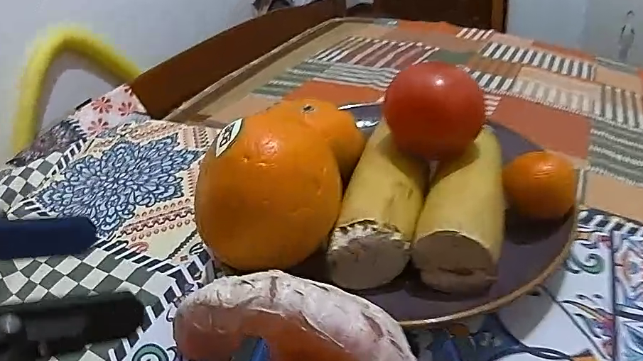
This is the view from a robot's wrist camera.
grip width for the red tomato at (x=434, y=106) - 48 mm.
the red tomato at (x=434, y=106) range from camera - 188 mm.
